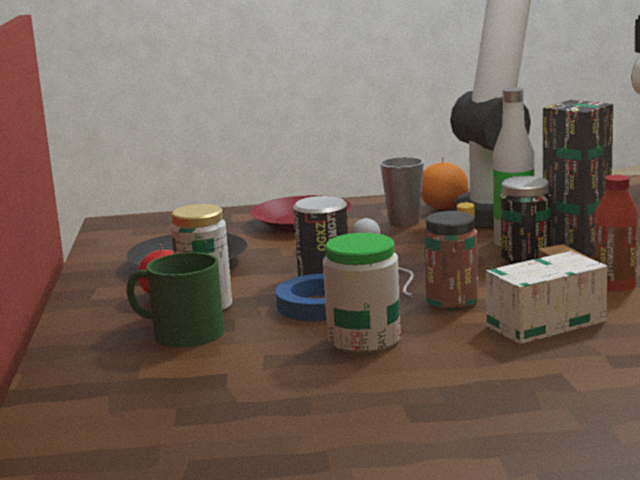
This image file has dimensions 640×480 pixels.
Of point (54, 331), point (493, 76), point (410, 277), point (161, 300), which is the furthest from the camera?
point (493, 76)

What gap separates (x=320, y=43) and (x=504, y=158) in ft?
7.761

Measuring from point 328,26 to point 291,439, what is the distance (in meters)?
2.936

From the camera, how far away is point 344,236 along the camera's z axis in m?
1.333

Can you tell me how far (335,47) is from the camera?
3.920m

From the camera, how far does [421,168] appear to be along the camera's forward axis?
5.780 feet

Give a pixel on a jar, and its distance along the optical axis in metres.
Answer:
(361, 293), 1.279 metres

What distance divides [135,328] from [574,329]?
1.801ft

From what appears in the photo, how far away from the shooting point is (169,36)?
3.703 meters

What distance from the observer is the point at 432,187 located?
1828 mm

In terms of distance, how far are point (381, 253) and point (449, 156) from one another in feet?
9.731

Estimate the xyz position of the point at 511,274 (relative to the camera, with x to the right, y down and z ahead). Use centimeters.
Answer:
(22.8, 4.1, 132.5)

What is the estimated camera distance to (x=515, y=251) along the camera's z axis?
1.568 m

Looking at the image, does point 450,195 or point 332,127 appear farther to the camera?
point 332,127

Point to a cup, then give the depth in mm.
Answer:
(402,189), 1758 mm

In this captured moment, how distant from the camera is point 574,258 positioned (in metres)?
1.368

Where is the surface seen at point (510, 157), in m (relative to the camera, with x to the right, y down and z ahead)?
(0.275, -0.119, 1.612)

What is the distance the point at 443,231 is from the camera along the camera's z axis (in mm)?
1390

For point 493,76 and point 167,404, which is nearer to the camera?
point 167,404
